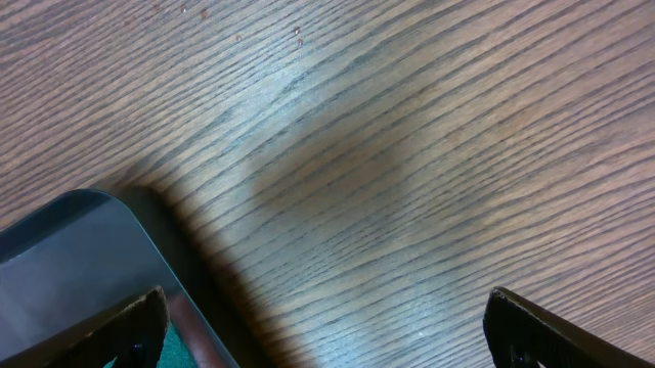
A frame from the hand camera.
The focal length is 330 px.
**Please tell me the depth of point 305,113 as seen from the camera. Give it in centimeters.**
about 19.1 centimeters

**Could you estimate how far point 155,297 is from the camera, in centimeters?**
about 9.1 centimeters

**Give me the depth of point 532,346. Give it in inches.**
about 2.9 inches

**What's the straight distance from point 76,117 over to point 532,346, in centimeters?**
about 23.5 centimeters

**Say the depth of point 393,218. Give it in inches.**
about 8.0 inches

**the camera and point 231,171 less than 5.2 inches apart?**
nope

